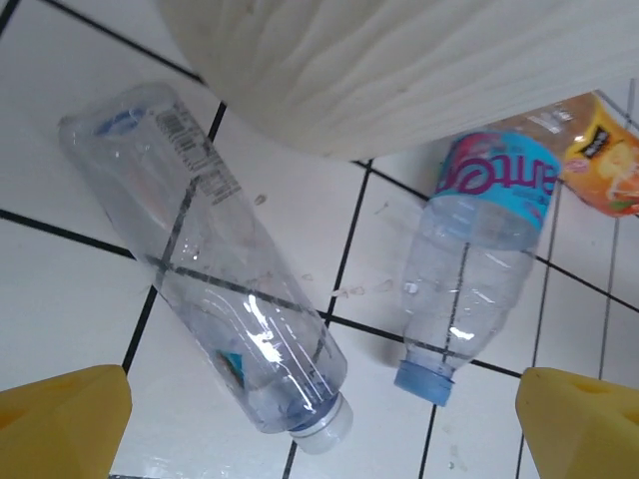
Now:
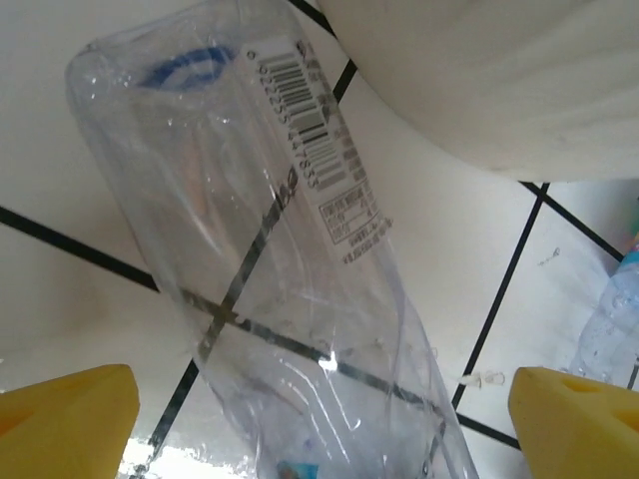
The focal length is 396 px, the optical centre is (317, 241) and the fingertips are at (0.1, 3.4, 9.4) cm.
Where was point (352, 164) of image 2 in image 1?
[213, 158]
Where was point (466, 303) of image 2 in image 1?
[326, 245]
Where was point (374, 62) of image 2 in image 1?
[235, 101]
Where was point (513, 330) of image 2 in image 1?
[364, 259]
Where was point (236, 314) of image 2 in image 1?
[172, 264]
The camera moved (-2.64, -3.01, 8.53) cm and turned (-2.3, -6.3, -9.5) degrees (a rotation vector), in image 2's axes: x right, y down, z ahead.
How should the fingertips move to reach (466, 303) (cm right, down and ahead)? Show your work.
In image 1: (326, 245)
Lens distortion: small
With the camera's turn undone = (326, 245) rotated by (2.3, 6.3, 9.5) degrees = (370, 234)
Parallax in x = 370 - 466 = -96 px
Pixels from centre = 370 - 317 = 53 px
Depth = (focal length * move right - pixels from centre * move ahead) / parallax = (396 * (-2.64) - 53 * 8.53) / (-96) = (-1045.44 - 452.09) / (-96) = -1497.53 / (-96) = 15.6 cm
Right of the camera = (x - centre x) * depth / focal length = (466 - 317) * 15.6 / 396 = 5.9 cm
Down from the camera = (y - centre y) * depth / focal length = (303 - 241) * 15.6 / 396 = 2.4 cm
Offset = (right, down, depth) - fingertips = (5.9, 2.4, 15.6) - (0.1, 3.4, 9.4) = (5.8, -1.0, 6.2) cm
Is that point where the fingertips would close? no
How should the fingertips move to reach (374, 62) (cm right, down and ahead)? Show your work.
In image 1: (235, 101)
Lens distortion: small
With the camera's turn undone = (235, 101) rotated by (2.3, 6.3, 9.5) degrees = (304, 77)
Parallax in x = 304 - 374 = -70 px
Pixels from centre = 304 - 317 = -13 px
Depth = (focal length * move right - pixels from centre * move ahead) / parallax = (396 * (-2.64) - (-13) * 8.53) / (-70) = (-1045.44 - (-110.89)) / (-70) = -934.55 / (-70) = 13.4 cm
Right of the camera = (x - centre x) * depth / focal length = (374 - 317) * 13.4 / 396 = 1.9 cm
Down from the camera = (y - centre y) * depth / focal length = (62 - 241) * 13.4 / 396 = -6.1 cm
Offset = (right, down, depth) - fingertips = (1.9, -6.1, 13.4) - (0.1, 3.4, 9.4) = (1.8, -9.5, 4.0) cm
Is that point where the fingertips would close? no
